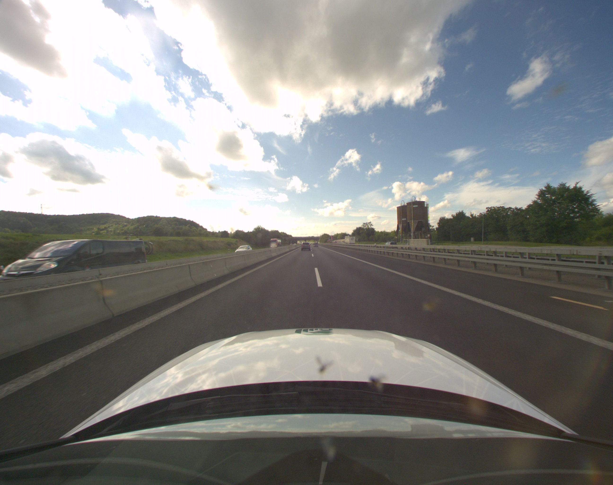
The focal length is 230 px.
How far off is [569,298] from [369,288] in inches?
194

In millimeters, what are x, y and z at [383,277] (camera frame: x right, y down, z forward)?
(3063, 1505, 9619)

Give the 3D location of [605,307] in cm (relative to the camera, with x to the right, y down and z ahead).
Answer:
(641, 141, 500)

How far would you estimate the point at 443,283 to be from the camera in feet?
26.7

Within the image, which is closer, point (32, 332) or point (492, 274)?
point (32, 332)

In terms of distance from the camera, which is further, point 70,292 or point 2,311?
point 70,292

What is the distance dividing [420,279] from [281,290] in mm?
5448

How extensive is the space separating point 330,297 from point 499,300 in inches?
166

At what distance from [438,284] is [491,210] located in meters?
72.6

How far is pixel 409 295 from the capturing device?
20.9ft

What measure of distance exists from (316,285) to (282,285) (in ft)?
4.06

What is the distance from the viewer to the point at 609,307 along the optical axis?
497cm

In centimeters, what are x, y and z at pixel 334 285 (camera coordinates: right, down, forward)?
(84, 155, 811)

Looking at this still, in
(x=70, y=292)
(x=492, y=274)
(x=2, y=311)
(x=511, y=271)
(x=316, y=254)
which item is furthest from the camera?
(x=316, y=254)

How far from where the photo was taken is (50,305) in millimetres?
3862

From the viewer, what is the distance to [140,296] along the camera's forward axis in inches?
227

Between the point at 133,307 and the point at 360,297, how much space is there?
563 cm

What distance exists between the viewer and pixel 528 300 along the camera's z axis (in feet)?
18.6

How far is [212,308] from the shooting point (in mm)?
5367

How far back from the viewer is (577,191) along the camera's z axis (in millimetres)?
42032

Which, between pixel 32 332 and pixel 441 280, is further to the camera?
pixel 441 280

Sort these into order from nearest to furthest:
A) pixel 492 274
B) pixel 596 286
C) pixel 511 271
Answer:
pixel 596 286, pixel 492 274, pixel 511 271

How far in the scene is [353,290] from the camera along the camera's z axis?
7193mm
